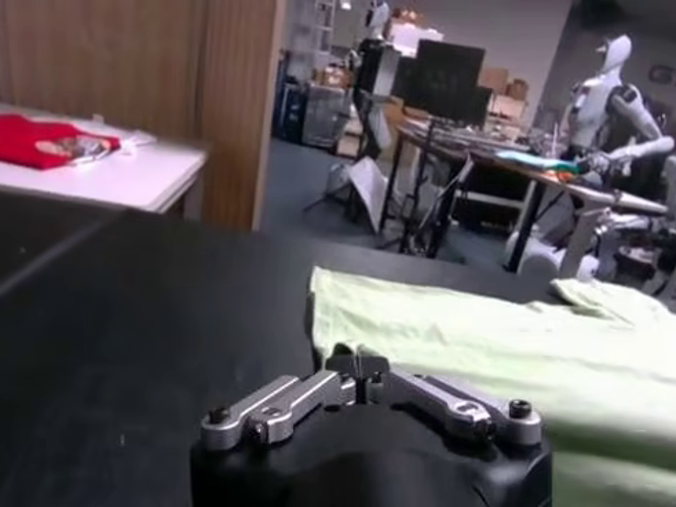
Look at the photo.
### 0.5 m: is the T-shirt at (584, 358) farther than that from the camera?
no

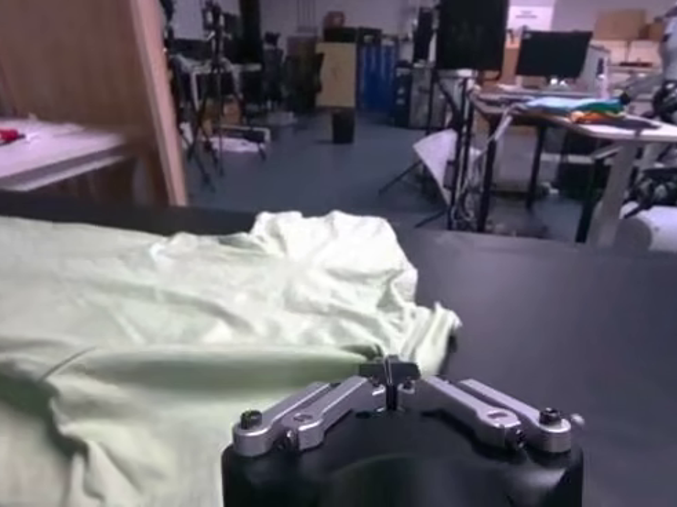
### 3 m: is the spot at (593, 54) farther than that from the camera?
yes

